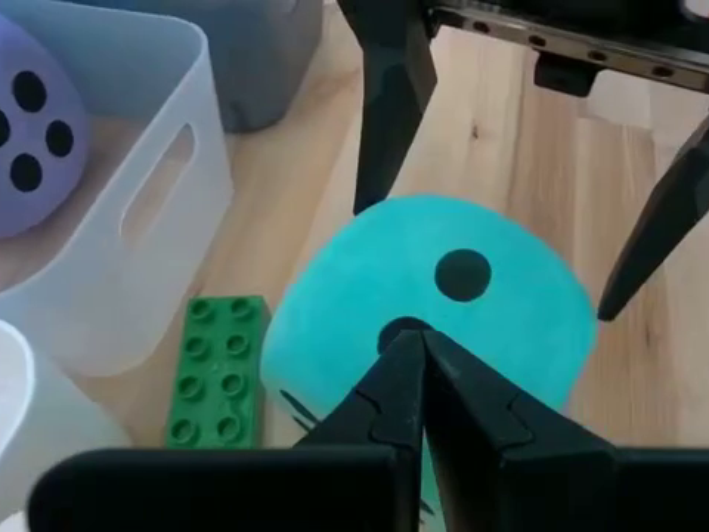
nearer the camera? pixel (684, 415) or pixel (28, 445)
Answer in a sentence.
Pixel (28, 445) is in front.
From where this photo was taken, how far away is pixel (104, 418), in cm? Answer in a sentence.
I'd say 17.1 cm.
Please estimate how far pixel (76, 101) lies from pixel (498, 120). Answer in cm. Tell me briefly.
Around 22.7 cm.
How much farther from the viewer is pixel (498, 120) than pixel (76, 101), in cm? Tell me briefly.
By about 3.7 cm.
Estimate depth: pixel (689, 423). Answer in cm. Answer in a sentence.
That's 18.3 cm.
